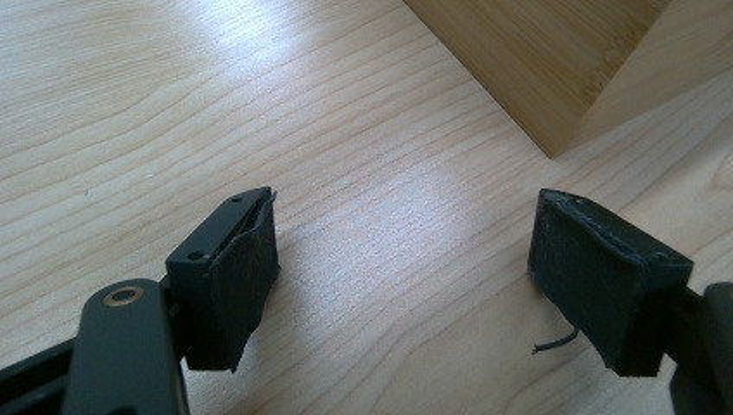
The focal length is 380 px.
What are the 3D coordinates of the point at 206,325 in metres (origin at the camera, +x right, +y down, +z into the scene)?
(-0.028, 0.020, 0.064)

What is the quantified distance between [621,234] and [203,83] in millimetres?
138

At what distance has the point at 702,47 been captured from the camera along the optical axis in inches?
4.14

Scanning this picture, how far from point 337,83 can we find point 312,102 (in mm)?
13

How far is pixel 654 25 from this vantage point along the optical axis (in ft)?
0.263

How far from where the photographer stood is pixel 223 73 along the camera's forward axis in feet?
0.462

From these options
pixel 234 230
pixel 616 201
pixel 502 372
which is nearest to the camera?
pixel 234 230

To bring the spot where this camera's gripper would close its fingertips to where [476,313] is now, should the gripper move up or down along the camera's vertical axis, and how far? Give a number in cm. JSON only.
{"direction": "down", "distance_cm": 2.1}

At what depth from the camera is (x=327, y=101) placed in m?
0.135

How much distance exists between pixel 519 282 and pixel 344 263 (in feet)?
0.162

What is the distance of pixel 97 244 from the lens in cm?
11.0

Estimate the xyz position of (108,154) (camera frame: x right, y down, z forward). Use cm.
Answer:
(-8.6, -1.8, 12.4)

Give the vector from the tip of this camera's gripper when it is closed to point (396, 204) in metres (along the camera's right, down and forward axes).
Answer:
(0.000, -0.008, 0.003)

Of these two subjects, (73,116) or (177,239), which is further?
(73,116)

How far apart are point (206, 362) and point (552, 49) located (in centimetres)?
11.4

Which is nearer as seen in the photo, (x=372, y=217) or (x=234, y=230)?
(x=234, y=230)

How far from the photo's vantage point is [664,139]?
125 mm

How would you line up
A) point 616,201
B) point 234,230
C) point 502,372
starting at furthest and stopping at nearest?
point 616,201
point 502,372
point 234,230

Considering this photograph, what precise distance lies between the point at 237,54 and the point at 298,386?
0.121m

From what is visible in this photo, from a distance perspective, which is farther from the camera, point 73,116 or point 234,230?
point 73,116

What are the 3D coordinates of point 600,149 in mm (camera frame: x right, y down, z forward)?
(78, -19, 124)

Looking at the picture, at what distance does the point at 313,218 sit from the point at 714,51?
0.131 m

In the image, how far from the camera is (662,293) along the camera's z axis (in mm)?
60

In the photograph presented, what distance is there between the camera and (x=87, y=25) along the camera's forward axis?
0.153m

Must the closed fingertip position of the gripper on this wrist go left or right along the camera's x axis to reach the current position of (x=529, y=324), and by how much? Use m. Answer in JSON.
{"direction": "right", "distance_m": 0.034}

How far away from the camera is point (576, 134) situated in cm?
11.4

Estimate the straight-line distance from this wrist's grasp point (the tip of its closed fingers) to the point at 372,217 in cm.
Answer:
0.9
